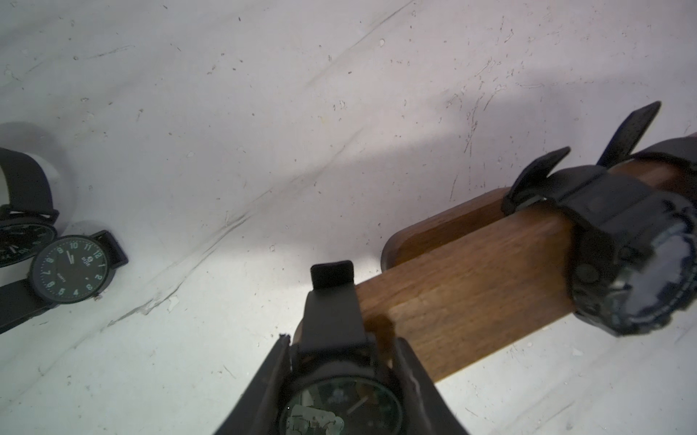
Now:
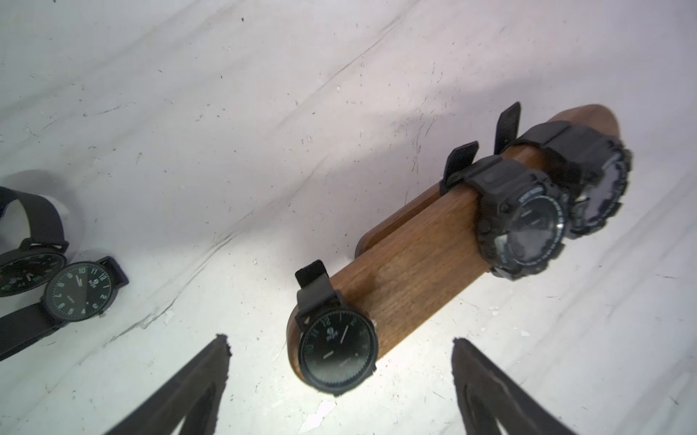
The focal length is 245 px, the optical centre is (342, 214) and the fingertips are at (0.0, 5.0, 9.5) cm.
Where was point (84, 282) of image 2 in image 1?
[76, 259]
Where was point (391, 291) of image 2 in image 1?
[439, 322]
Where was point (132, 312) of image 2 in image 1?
[132, 295]
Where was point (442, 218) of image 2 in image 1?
[527, 241]
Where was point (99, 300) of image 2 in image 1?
[94, 281]
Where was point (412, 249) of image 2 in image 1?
[479, 273]
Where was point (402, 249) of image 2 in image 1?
[466, 270]
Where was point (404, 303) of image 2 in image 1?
[452, 338]
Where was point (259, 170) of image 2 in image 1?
[281, 139]
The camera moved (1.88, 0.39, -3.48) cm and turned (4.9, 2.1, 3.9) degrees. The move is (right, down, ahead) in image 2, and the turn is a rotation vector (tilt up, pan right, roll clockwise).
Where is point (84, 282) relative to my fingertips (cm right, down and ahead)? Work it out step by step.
Match in image 1: (76, 259)
Lens distortion: small
With the camera's turn undone = (76, 259) rotated by (-4.9, -2.1, -3.9) degrees = (54, 303)
Shift in x = 54 − 84 = -30 px
Pixels from centre = 54 − 342 = -288 px
Depth = (focal length × move right − pixels from centre × move ahead) / shift = (245 × 1.88 − (-288) × (-3.48)) / (-30) = (460.6 − 1002.24) / (-30) = -541.64 / (-30) = 18.1 cm
Right of the camera ≈ -19.1 cm
Down from the camera ≈ 4.7 cm
Offset = (right, down, depth) − fingertips = (-19.1, 4.7, 18.1) − (0.0, 5.0, 9.5) = (-19.1, -0.3, 8.6) cm
Between the fingers? no
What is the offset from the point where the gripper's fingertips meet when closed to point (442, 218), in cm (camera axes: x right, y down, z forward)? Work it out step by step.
Match in image 1: (527, 241)
Lens distortion: small
With the camera's turn undone = (527, 241) rotated by (-4.9, -2.1, -3.9) degrees = (517, 249)
Shift in x = 517 − 442 = 75 px
Pixels from centre = 517 − 342 = 175 px
Depth = (focal length × move right − pixels from centre × move ahead) / shift = (245 × 1.88 − 175 × (-3.48)) / 75 = (460.6 − (-609)) / 75 = 1069.6 / 75 = 14.3 cm
Right of the camera = (x − centre x) × depth / focal length = (442 − 342) × 14.3 / 245 = 5.8 cm
Down from the camera = (y − centre y) × depth / focal length = (218 − 214) × 14.3 / 245 = 0.2 cm
Offset = (right, down, depth) − fingertips = (5.8, 0.2, 14.3) − (0.0, 5.0, 9.5) = (5.8, -4.8, 4.8) cm
Between the fingers? no
